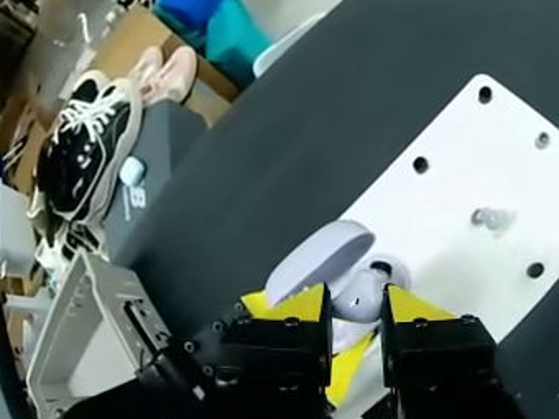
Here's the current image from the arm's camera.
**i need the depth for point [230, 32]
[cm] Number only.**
103.6

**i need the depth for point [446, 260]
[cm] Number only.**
23.2

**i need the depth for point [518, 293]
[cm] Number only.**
20.2

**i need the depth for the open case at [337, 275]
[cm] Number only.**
11.5

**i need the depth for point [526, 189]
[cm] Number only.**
20.9

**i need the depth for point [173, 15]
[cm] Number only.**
110.1

